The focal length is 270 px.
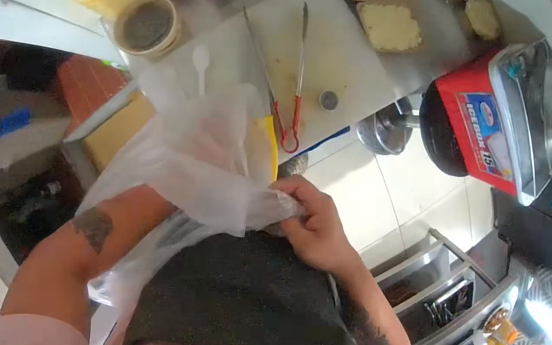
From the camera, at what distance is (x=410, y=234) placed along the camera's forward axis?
1.510 metres

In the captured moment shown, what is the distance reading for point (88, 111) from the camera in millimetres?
958

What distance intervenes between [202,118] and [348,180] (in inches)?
44.68

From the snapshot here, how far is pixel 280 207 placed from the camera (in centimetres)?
29.1

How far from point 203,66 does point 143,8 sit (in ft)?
0.534

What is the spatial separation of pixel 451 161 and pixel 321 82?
0.590m

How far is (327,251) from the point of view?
0.959 ft

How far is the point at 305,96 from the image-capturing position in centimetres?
49.6

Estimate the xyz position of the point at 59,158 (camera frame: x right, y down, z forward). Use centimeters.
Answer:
(-98.3, -8.8, 93.9)

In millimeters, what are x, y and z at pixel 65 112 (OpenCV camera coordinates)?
(-893, -292, 881)

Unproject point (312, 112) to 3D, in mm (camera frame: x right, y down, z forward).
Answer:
(72, -114, 504)

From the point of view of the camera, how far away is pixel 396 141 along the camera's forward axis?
129.2 cm

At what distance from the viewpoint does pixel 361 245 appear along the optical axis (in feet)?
4.661

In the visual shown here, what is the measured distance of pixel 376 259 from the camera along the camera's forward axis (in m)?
1.469

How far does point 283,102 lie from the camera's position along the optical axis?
50.0cm
